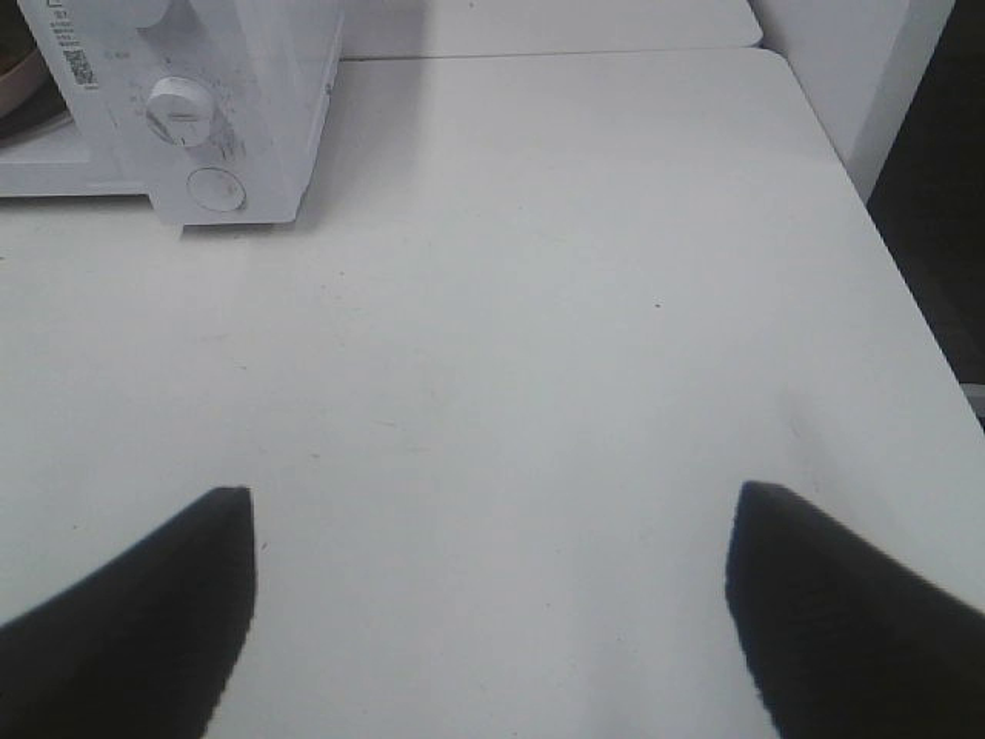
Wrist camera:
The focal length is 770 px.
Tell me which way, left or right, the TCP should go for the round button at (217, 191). left
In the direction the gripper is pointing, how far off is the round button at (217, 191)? 40.8 centimeters
